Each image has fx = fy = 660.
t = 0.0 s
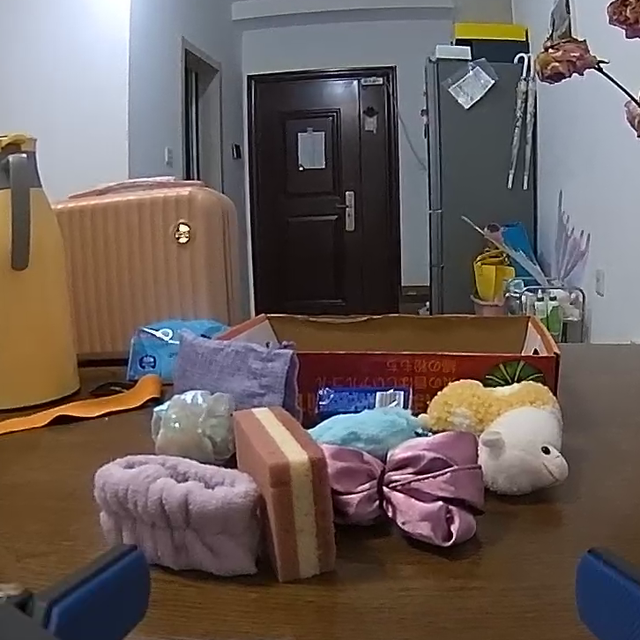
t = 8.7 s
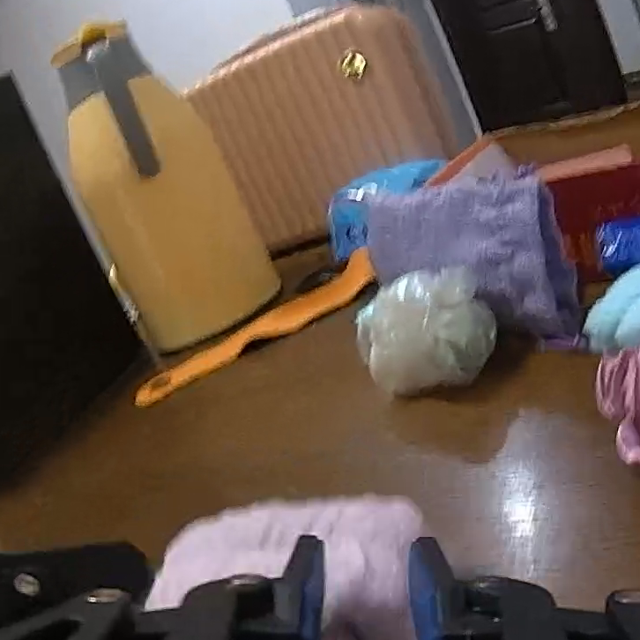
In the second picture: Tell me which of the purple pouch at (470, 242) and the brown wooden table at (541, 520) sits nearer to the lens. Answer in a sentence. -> Of the brown wooden table at (541, 520) and the purple pouch at (470, 242), the one nearer the lens is the brown wooden table.
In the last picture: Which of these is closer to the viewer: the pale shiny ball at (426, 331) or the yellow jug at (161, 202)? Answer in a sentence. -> For the pale shiny ball at (426, 331) versus the yellow jug at (161, 202), closer to the camera is the pale shiny ball.
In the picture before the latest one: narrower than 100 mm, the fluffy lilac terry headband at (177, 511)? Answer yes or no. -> yes
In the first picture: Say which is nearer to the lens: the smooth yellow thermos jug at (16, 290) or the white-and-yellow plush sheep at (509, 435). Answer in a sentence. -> Of the smooth yellow thermos jug at (16, 290) and the white-and-yellow plush sheep at (509, 435), the lower depth value goes to the white-and-yellow plush sheep.
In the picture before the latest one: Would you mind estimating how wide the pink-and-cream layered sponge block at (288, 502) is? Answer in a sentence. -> Measured across, the pink-and-cream layered sponge block at (288, 502) comes to 35 mm.
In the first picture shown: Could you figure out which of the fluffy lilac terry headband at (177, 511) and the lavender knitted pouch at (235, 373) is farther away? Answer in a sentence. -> Looking at the fluffy lilac terry headband at (177, 511) and the lavender knitted pouch at (235, 373), the one further back is the lavender knitted pouch.
